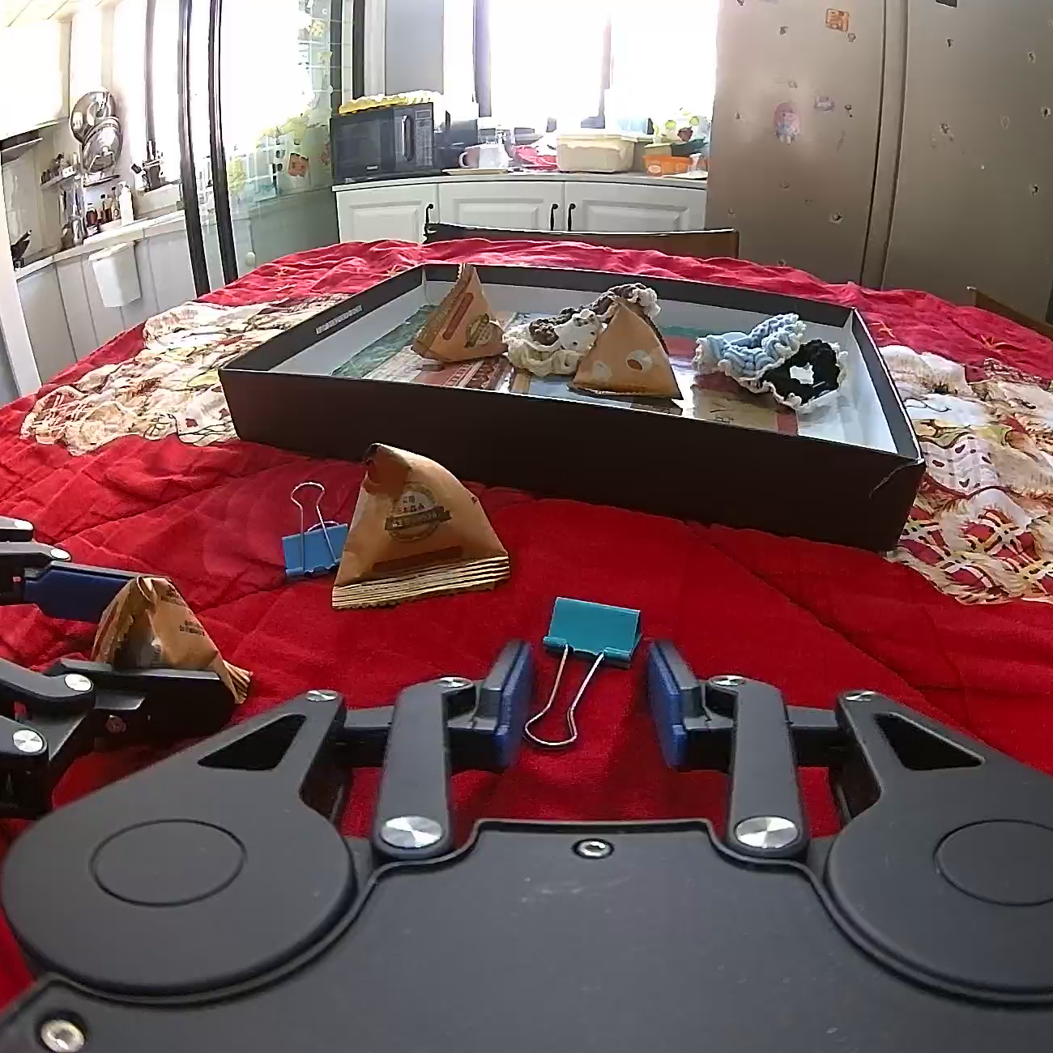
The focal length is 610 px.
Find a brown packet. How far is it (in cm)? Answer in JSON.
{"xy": [422, 535], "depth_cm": 18.8}
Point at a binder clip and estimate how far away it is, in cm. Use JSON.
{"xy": [606, 634], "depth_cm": 17.3}
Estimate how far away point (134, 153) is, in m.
2.387
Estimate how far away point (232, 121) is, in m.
1.415
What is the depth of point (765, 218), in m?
1.260
